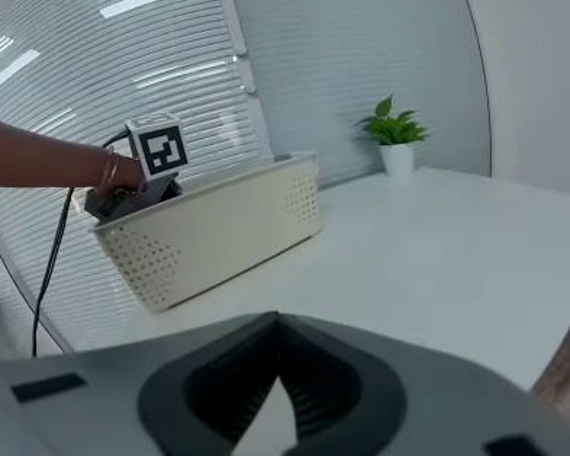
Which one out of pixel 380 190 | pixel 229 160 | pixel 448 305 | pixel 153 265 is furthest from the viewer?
pixel 229 160

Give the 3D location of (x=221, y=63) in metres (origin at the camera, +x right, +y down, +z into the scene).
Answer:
(-0.172, -0.433, 0.478)

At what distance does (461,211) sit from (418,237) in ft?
0.399

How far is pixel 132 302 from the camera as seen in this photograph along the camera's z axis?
2.151 ft

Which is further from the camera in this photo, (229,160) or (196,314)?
(229,160)

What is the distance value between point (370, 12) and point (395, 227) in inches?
28.06

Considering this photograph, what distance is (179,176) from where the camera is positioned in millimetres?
559

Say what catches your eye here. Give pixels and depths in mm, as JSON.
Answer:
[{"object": "basket", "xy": [221, 221], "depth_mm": 284}]

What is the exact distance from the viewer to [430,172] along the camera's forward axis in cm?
54.8

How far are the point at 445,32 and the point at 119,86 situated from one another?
1.156 m

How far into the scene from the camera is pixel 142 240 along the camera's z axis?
0.239 meters

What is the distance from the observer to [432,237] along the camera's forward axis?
28.7cm

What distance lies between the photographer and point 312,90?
55.9 centimetres

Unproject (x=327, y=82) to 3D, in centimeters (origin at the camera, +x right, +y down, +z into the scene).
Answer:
(12.4, -42.7, 55.7)

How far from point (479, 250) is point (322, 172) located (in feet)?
1.606

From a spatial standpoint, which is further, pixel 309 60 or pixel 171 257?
pixel 309 60

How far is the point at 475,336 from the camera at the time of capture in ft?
0.470

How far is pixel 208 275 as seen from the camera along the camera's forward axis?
0.296m
